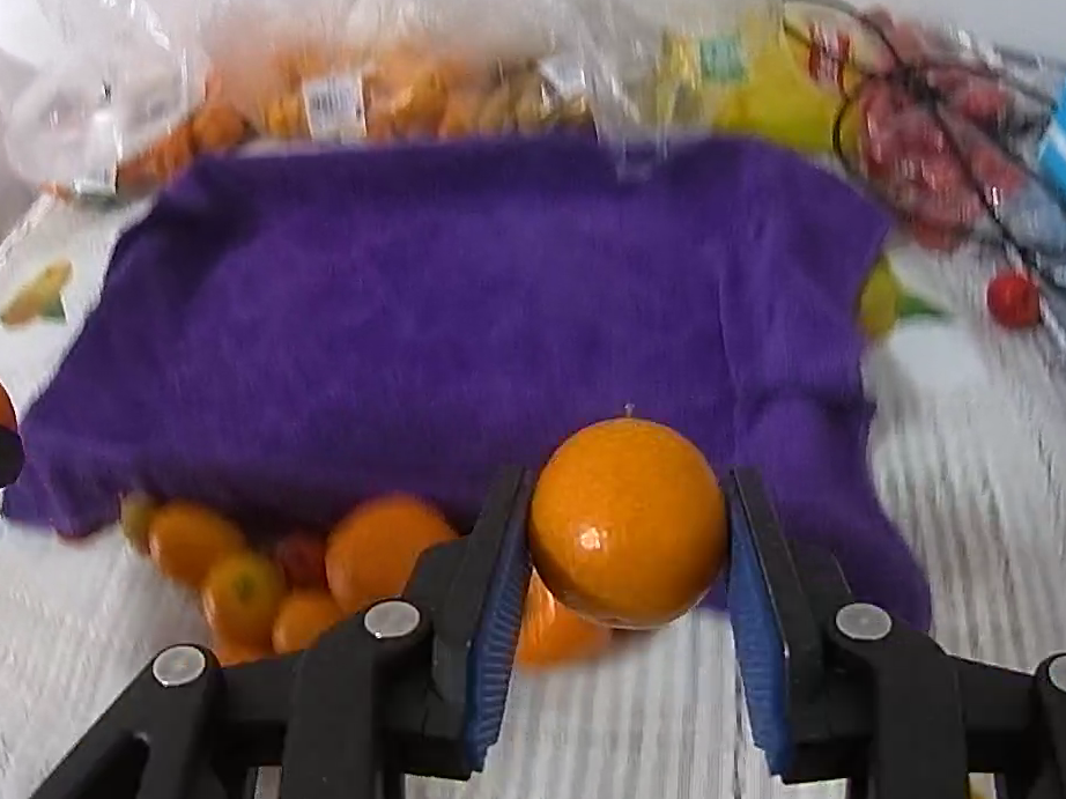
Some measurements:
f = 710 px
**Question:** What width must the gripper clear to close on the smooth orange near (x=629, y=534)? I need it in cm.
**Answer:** approximately 3.0 cm

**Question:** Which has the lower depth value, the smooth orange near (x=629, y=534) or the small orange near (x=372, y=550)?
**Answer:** the smooth orange

